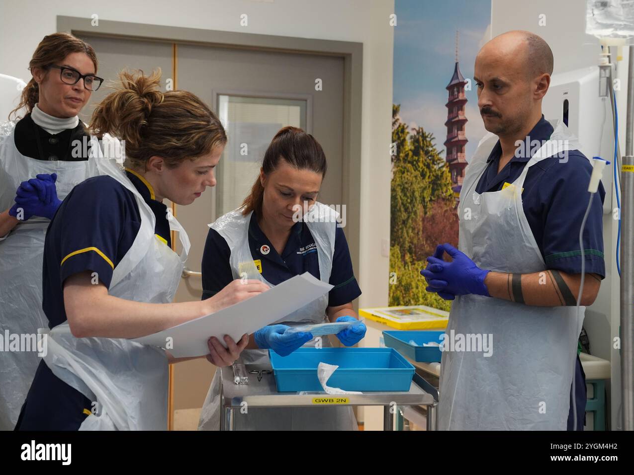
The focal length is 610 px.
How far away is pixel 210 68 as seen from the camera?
10.8 feet

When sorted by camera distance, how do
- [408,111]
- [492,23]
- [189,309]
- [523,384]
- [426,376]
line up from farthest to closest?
1. [408,111]
2. [492,23]
3. [426,376]
4. [523,384]
5. [189,309]

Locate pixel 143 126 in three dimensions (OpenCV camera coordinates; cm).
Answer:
(-35, -22, 122)

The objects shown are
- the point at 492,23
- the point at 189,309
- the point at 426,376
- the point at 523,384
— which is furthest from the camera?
the point at 492,23

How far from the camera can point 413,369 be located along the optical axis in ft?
4.65

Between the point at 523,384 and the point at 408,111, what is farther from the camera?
the point at 408,111

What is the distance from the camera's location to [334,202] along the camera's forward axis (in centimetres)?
351

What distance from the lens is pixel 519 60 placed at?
1.49 meters

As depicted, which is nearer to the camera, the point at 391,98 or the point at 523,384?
the point at 523,384

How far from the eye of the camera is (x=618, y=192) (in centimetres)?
193

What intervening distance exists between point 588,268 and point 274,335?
0.73 meters

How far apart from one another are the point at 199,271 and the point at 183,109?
216cm

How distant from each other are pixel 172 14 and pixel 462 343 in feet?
7.99

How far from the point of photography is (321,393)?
4.59ft

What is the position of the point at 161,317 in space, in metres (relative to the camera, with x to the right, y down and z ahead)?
(-0.28, 0.14, 1.09)

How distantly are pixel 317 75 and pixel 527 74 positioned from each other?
2.09m

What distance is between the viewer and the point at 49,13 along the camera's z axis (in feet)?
9.85

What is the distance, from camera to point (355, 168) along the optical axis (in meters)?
3.47

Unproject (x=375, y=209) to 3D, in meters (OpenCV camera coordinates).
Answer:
(0.33, -0.16, 3.45)

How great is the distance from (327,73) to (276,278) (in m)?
2.00

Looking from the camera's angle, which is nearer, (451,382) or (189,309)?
(189,309)

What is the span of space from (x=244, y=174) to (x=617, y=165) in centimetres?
209
